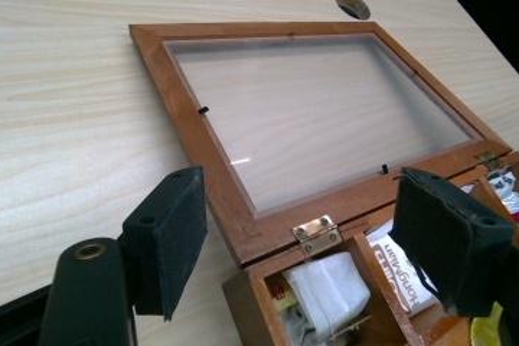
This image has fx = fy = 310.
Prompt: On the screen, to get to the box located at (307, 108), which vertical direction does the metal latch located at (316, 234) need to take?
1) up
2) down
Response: 1

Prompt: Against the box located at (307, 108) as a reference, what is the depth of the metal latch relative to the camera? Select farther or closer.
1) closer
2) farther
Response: 1

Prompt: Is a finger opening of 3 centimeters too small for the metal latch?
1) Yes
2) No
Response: 2

